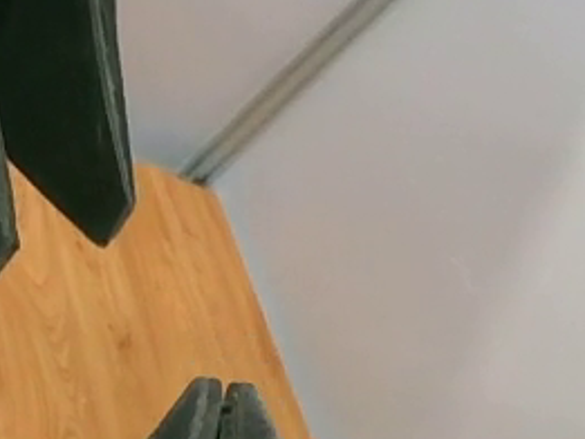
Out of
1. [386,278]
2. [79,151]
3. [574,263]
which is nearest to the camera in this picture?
[79,151]

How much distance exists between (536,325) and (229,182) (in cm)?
48.2

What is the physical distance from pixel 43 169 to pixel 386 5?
3.039 ft

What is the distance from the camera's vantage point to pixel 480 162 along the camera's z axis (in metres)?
0.928

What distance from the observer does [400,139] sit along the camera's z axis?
3.293 feet

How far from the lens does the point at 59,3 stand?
181mm

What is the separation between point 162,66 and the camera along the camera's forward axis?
1.040m

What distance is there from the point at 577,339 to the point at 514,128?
232 mm

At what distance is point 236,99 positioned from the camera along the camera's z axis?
3.679ft

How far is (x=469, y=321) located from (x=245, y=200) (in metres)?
0.373

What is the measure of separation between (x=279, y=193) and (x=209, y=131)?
0.133m

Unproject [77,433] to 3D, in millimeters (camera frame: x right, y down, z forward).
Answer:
(-177, 176, 699)

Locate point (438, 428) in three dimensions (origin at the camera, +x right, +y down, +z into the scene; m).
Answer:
(0.146, 0.211, 0.868)

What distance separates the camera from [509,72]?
3.074 feet

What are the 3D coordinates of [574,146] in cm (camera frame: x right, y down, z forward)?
(27.4, -7.0, 86.6)

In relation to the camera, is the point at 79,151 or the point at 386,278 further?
the point at 386,278

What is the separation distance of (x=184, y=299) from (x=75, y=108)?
0.771 meters

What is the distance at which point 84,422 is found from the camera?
711 mm

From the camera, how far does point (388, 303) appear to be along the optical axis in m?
0.949

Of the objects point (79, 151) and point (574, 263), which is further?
point (574, 263)

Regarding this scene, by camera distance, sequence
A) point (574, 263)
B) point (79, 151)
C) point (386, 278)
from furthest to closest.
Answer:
point (386, 278), point (574, 263), point (79, 151)

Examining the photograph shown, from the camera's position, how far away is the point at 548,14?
927mm
